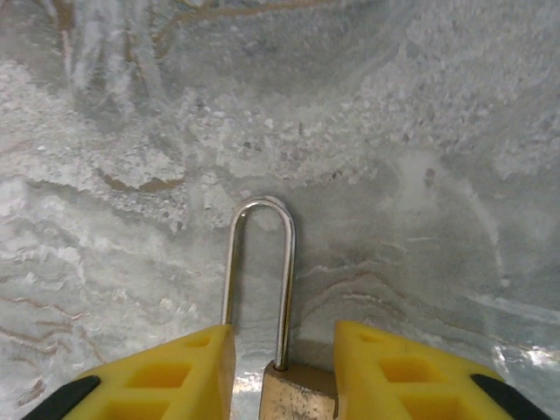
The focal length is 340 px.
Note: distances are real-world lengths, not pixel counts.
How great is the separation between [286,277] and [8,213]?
0.440ft

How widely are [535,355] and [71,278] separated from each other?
165mm

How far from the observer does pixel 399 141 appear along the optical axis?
0.10 metres

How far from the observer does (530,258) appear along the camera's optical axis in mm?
88

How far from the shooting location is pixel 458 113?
9.1cm

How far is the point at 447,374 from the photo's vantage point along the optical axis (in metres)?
0.06

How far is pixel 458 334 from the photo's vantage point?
0.312 ft

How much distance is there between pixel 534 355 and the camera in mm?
89

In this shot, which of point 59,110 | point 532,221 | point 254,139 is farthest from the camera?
point 59,110

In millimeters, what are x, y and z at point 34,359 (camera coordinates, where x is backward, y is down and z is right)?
(-155, 68, -113)

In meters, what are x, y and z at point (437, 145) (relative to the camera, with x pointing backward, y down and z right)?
(-0.093, -0.018, 0.043)

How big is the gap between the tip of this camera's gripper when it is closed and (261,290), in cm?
2.4

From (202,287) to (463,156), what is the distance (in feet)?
0.30

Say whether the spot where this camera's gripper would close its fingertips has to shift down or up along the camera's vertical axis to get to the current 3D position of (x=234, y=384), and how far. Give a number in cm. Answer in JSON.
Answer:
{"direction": "down", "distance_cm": 2.6}

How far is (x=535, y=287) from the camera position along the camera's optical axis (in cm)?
8.8

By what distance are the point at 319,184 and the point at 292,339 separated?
5.2 cm

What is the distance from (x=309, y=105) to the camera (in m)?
0.10

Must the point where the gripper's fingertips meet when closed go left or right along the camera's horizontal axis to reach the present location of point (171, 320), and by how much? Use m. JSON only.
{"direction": "left", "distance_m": 0.042}

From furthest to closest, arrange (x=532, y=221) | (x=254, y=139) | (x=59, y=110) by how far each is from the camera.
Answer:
(x=59, y=110)
(x=254, y=139)
(x=532, y=221)

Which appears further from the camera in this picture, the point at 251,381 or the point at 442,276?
the point at 251,381

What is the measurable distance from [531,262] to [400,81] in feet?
0.19

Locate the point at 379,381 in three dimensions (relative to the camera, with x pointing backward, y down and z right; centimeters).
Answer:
(-6.2, 3.1, 1.8)

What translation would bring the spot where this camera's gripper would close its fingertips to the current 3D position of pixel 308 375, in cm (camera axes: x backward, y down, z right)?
(-1.2, 1.6, 0.7)

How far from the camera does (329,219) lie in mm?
105

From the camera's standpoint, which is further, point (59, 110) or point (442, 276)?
point (59, 110)

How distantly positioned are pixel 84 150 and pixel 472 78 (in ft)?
0.45

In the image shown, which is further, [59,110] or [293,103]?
[59,110]
